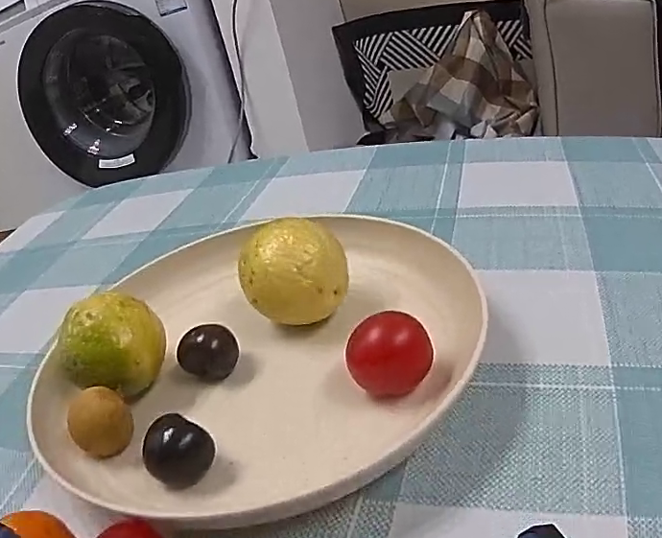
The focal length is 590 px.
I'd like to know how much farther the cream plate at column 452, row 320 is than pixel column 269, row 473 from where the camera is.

Depth difference is 4.4 centimetres.

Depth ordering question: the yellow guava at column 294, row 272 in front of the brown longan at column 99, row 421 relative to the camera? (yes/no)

No

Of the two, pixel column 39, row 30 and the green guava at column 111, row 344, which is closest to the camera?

The green guava at column 111, row 344 is nearer the lens.

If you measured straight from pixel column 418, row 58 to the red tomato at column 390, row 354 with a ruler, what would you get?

They're about 152.5 centimetres apart.

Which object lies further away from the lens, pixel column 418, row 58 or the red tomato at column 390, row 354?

That would be pixel column 418, row 58.

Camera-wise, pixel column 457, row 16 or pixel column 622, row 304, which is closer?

Pixel column 622, row 304, by the look of it.

